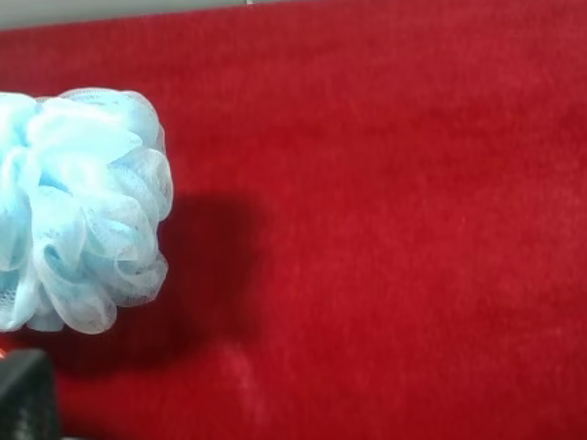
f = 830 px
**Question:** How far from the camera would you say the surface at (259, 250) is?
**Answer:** Approximately 19.3 inches.

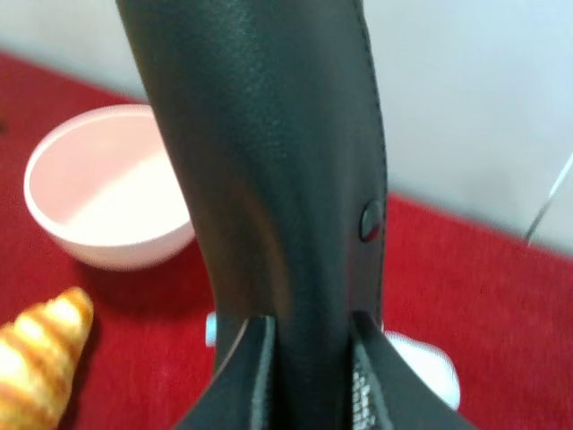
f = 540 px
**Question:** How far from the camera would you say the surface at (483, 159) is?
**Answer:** Approximately 19.3 inches.

